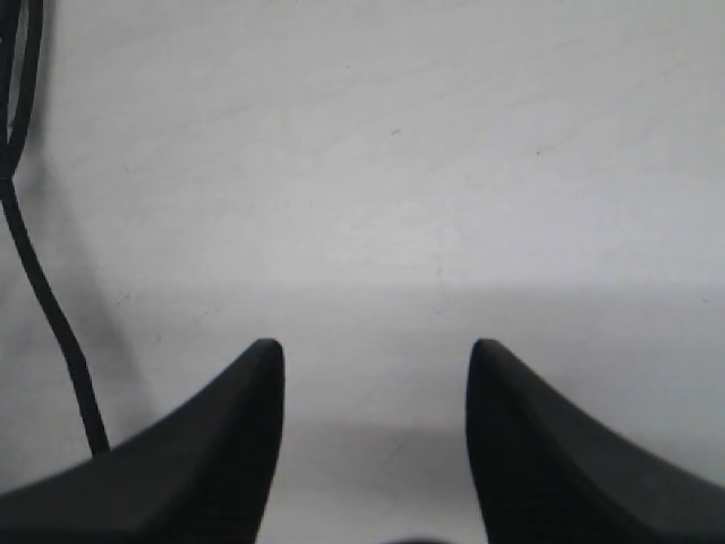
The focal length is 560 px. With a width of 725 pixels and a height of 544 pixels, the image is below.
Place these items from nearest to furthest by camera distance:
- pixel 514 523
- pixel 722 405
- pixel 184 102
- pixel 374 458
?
pixel 514 523, pixel 722 405, pixel 374 458, pixel 184 102

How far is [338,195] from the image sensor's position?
244 millimetres

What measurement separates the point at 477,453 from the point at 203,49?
22.7cm

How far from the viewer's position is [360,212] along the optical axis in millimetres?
241

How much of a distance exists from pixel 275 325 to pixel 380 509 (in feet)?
0.29

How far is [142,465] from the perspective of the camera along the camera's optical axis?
6.8 centimetres

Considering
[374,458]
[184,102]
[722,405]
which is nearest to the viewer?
[722,405]

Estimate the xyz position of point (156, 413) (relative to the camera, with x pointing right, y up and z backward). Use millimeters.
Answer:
(-94, -75, -259)

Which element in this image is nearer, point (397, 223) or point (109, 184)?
point (397, 223)

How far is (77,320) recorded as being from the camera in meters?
0.27

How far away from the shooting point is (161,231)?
26.5 centimetres

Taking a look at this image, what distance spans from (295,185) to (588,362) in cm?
14.1

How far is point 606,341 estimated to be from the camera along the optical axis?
0.700ft

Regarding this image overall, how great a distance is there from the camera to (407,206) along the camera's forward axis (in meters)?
0.24

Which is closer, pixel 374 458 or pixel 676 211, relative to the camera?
pixel 676 211

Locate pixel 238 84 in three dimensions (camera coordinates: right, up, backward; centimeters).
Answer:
(-5.7, 7.6, -26.0)

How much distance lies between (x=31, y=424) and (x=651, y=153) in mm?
303

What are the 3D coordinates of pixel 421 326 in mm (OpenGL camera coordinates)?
(25, -32, -231)

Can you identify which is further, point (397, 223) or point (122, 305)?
point (122, 305)

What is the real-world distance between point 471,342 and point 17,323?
222 millimetres

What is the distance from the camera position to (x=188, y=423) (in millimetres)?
81

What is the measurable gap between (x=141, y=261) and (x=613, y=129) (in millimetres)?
214

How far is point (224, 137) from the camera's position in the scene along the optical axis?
0.26 m
